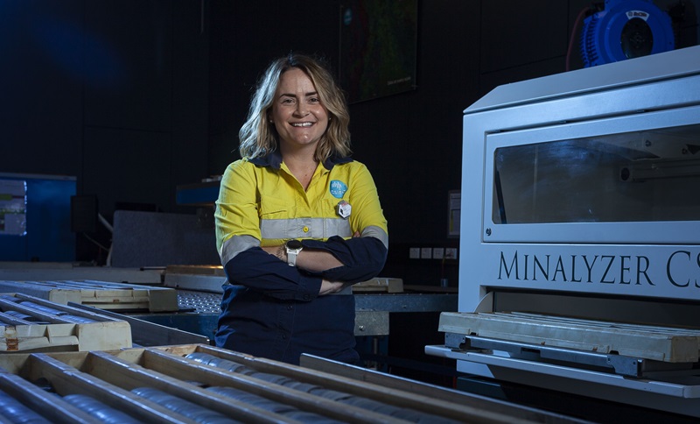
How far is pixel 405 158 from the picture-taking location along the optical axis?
4594 millimetres

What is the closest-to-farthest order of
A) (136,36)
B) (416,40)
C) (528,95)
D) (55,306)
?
(55,306), (528,95), (416,40), (136,36)

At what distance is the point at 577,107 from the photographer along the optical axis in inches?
74.5

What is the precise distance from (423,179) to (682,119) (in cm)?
277

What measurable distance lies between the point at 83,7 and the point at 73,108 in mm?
870

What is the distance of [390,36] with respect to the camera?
4715 mm

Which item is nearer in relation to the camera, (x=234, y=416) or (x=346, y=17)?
(x=234, y=416)

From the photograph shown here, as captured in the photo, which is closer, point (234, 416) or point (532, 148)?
point (234, 416)

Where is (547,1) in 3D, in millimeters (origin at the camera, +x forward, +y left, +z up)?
(3648, -930, 992)

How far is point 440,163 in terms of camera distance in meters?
4.27

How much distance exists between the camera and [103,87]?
6.64 metres

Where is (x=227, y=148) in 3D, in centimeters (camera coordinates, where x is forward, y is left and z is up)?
(664, 105, 54)

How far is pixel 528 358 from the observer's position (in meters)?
1.74

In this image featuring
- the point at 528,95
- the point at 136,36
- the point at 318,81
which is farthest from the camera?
the point at 136,36

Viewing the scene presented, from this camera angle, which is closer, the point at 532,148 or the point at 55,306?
the point at 55,306

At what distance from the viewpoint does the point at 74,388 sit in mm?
828

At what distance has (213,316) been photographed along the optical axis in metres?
2.11

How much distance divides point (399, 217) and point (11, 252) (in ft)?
10.8

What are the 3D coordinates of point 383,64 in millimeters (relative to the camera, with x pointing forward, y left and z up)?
(4750, -207, 905)

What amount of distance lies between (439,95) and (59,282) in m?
2.49

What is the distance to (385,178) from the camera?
480cm

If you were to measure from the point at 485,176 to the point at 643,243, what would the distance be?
20.6 inches

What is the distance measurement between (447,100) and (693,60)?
265 centimetres
